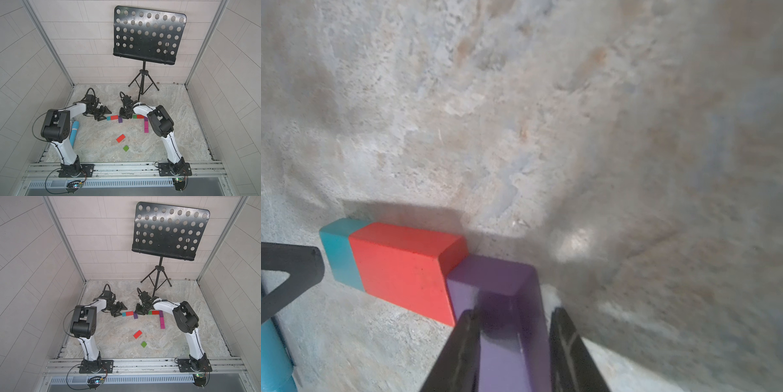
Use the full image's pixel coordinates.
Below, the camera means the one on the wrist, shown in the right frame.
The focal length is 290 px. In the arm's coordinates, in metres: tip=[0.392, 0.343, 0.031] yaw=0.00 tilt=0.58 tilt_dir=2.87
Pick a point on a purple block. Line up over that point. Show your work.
Purple block: pixel (496, 285)
Spot straight below the gripper: (516, 318)
Error right in the image ≈ -0.007 m
Error up in the image ≈ 0.011 m
Image right, in the arm's axes = (cos(yaw), sin(yaw)) = (cos(0.00), sin(0.00)) = (1.000, 0.000)
Image up, in the arm's axes = (-sin(yaw), cos(yaw)) = (0.000, 1.000)
Move = error right * image right + error up * image up = -0.007 * (1.000, 0.000) + 0.011 * (0.000, 1.000) = (-0.007, 0.011) m
Target = tip + move = (0.392, 0.343) + (-0.007, 0.011) = (0.385, 0.354) m
Distance to move = sqrt((-0.007)^2 + 0.011^2) = 0.013 m
Lined up before the move (within 0.02 m)? 0.013 < 0.02, so yes
